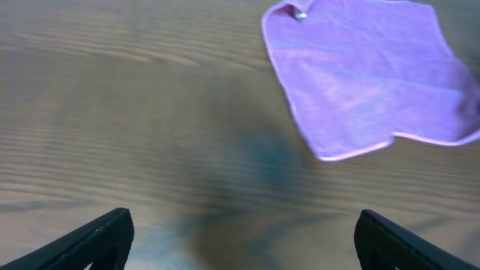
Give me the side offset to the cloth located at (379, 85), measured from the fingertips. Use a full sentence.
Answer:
The sideways correction needed to align the end effector with the cloth located at (379, 85) is 0.189 m to the right.
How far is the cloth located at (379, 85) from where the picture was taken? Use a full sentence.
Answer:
In camera coordinates, the cloth located at (379, 85) has a depth of 0.333 m.
